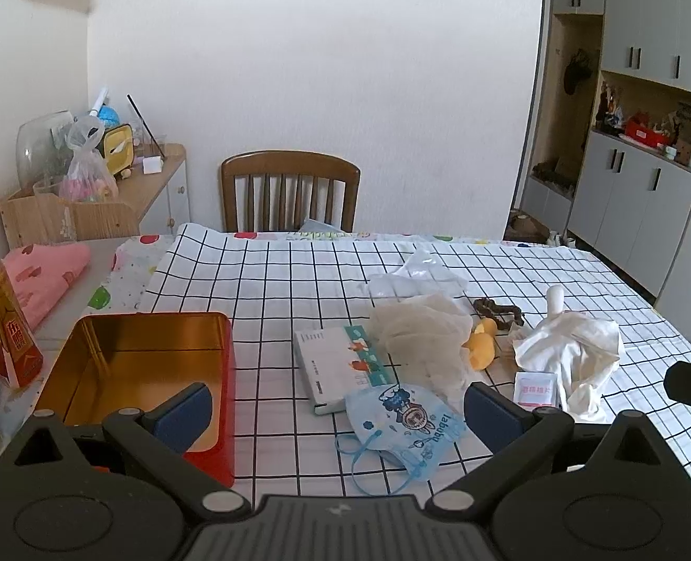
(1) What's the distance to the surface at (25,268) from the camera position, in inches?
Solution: Approximately 21in.
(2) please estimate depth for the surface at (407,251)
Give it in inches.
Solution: Maybe 28in.
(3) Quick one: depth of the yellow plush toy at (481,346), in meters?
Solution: The camera is 0.44m from the yellow plush toy at (481,346).
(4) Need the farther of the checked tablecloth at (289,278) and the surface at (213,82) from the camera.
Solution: It would be the surface at (213,82).
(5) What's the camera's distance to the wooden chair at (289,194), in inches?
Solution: It's 52in away.
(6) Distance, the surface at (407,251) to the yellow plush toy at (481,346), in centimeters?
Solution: Estimated: 31cm.
